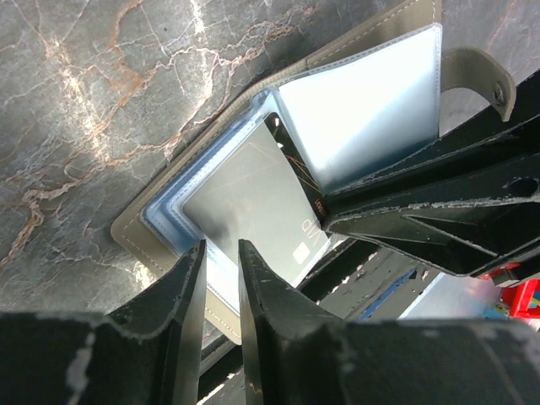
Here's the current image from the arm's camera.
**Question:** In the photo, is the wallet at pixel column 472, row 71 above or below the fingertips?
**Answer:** In the photo, the wallet at pixel column 472, row 71 is above the fingertips.

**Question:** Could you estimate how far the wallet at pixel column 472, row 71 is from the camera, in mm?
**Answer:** 160 mm, roughly.

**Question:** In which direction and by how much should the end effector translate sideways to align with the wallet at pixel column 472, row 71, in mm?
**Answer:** That's 111 mm right.

